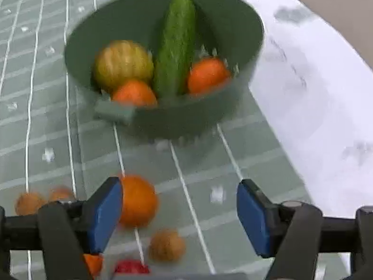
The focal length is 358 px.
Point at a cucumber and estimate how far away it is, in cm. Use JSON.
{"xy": [177, 45], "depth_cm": 36.5}
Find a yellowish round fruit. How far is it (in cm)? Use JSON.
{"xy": [123, 65], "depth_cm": 34.7}
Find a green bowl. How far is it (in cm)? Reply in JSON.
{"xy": [186, 119], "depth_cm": 28.9}
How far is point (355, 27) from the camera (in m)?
0.44
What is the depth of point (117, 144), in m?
0.35
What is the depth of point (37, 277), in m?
0.25
